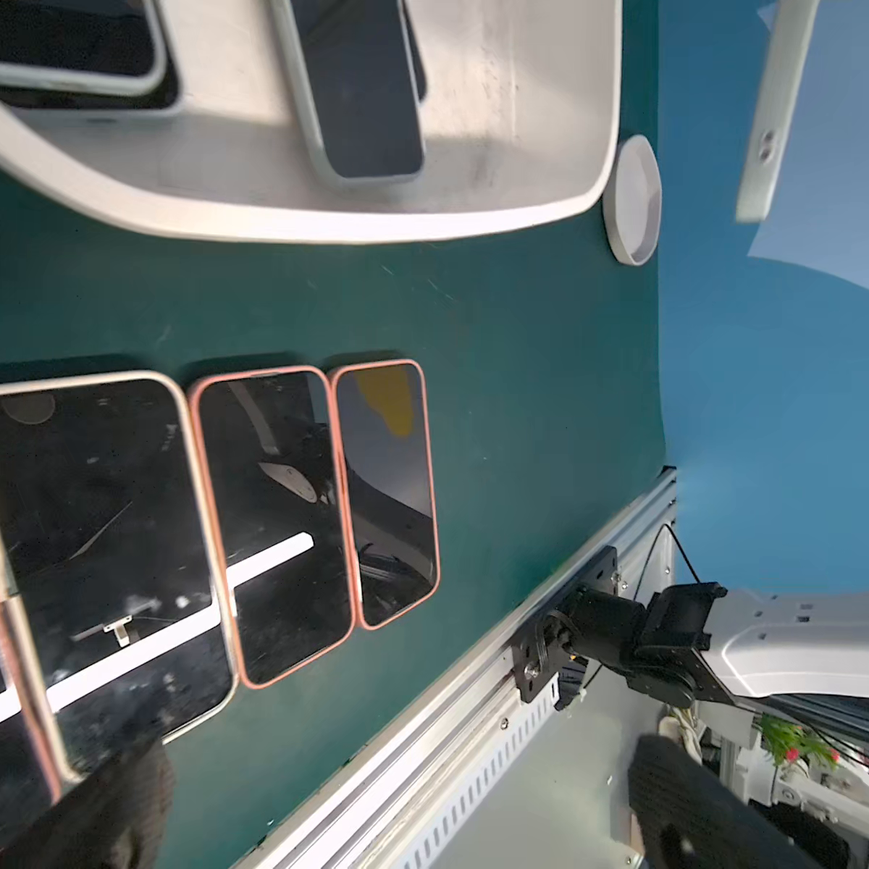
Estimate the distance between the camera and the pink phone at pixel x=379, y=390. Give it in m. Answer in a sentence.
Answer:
Judging by eye, the pink phone at pixel x=379, y=390 is 0.288 m from the camera.
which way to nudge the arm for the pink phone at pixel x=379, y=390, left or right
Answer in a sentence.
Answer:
To reach the pink phone at pixel x=379, y=390, the hand has to go left.
